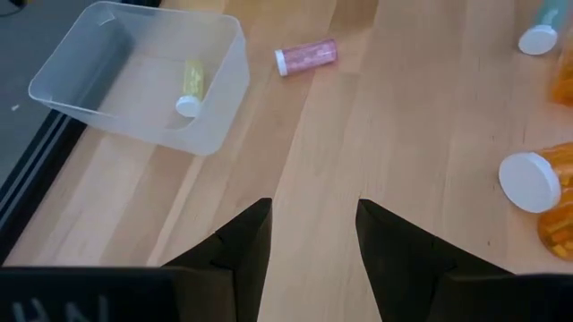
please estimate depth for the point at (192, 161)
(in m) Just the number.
0.294
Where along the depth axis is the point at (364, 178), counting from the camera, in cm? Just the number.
26.2
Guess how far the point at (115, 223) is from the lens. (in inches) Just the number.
11.0
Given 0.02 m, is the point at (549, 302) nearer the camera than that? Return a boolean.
False
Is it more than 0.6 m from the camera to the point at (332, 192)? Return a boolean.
False
